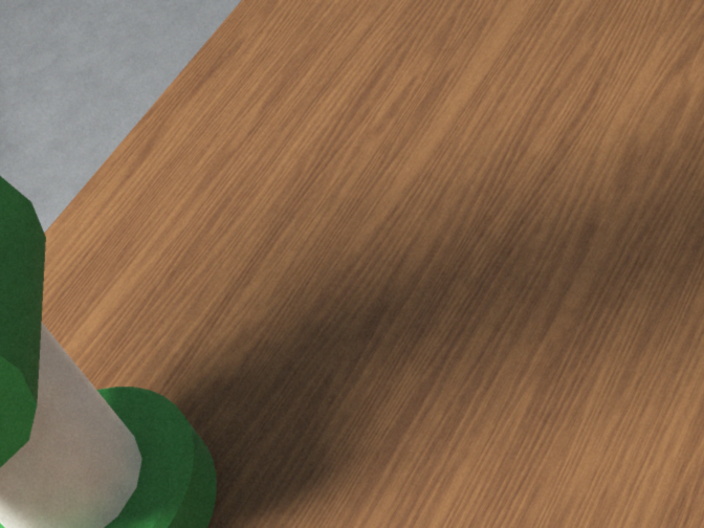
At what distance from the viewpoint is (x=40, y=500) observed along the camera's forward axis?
540mm

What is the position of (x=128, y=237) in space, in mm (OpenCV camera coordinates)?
(-145, -17, 773)

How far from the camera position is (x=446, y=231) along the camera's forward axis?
2.216 ft

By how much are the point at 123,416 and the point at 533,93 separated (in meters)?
0.316

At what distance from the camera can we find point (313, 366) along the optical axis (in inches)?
25.18

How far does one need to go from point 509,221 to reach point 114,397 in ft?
0.769

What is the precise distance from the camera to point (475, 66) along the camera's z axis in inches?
30.34

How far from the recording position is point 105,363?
698 mm

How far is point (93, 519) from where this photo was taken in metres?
0.560

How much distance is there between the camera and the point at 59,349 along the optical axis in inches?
21.36

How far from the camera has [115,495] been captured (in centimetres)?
56.5

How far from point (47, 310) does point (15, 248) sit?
0.830 ft

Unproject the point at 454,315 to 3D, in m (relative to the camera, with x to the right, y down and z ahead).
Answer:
(0.054, 0.027, 0.629)

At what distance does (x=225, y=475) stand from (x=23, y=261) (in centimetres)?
16.8

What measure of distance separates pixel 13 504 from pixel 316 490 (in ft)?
0.467

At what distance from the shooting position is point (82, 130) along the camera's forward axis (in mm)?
2171

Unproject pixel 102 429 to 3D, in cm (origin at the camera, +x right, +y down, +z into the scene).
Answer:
(-11.6, 7.7, 55.6)

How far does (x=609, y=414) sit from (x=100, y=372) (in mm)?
301
